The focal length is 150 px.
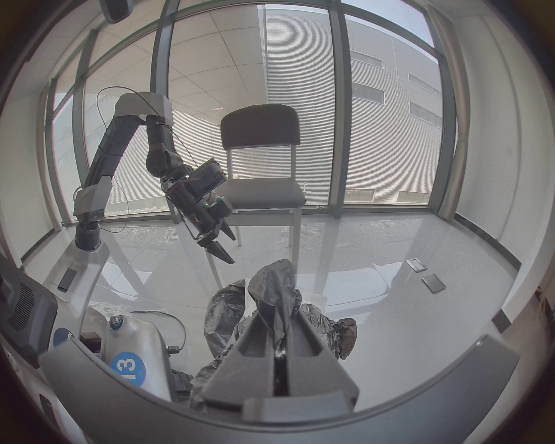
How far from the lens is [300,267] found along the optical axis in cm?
68.7

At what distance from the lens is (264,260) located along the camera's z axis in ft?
2.298
